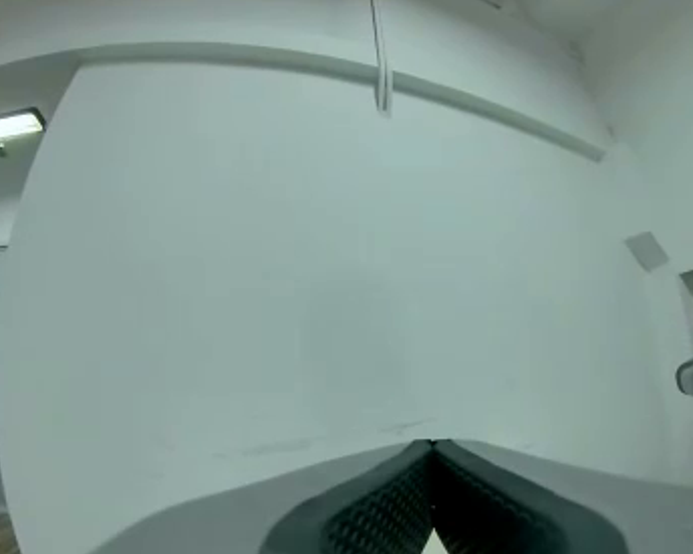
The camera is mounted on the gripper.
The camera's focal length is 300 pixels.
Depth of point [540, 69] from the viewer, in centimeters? About 126.4 cm.
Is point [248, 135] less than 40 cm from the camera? No.
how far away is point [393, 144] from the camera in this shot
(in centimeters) Maybe 93.1 cm.
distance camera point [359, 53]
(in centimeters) I'd say 95.8 cm.
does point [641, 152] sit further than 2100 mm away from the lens No.
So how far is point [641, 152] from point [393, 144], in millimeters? Just about 1432 mm.
